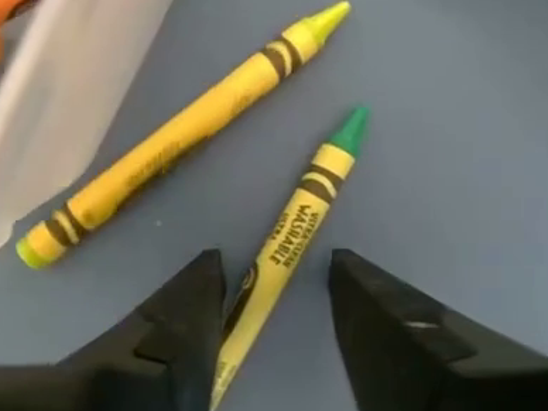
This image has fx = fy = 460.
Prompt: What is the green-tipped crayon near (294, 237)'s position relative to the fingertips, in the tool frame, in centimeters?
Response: 0.4 cm right, then 1.3 cm up, then 0.3 cm back

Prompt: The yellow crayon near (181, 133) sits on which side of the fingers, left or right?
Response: Left

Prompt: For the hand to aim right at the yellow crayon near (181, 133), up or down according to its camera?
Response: Up

